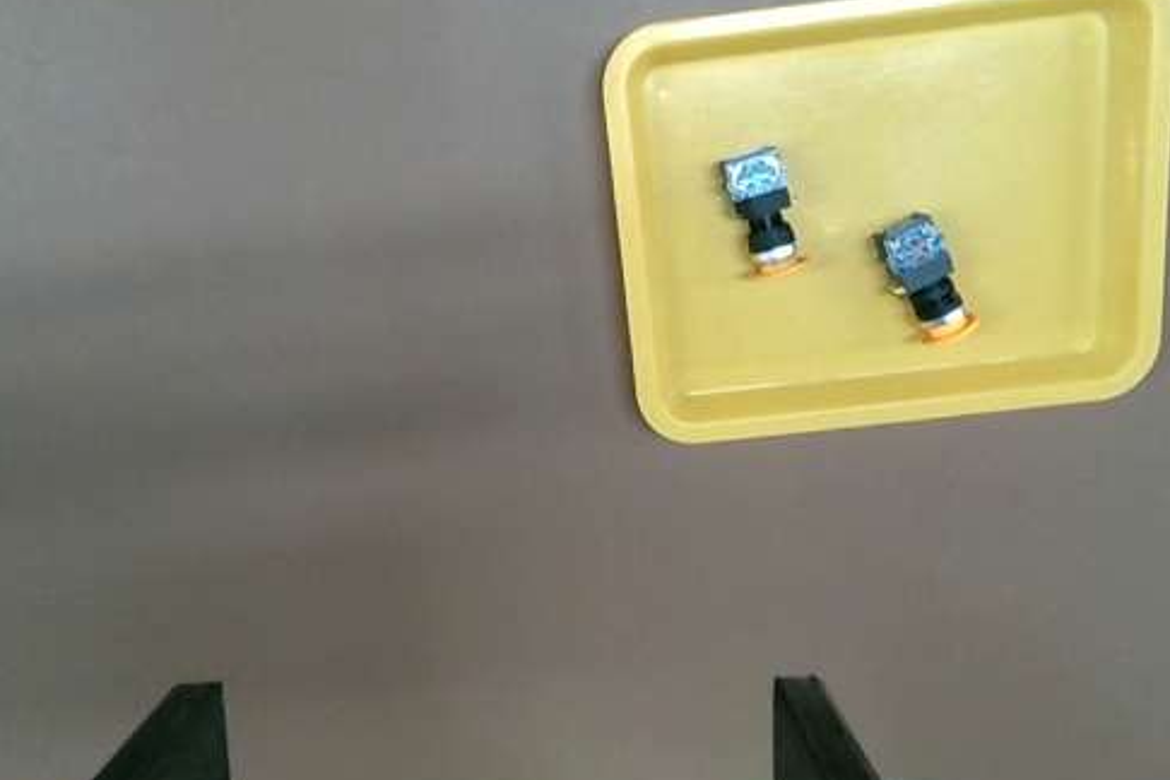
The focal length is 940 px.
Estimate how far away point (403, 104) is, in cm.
58.6
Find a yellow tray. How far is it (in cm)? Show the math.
Pixel: (997, 107)
Edge pixels: (619, 235), (1167, 174)
Apparent size = sqrt((1167 - 619)^2 + (235 - 174)^2) = 551 px
Real size: about 33.3 cm
Depth = focal length * real size / apparent size = 940 * 33.3 / 551 = 56.8 cm
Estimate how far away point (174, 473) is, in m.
0.663
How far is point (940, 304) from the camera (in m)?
0.578
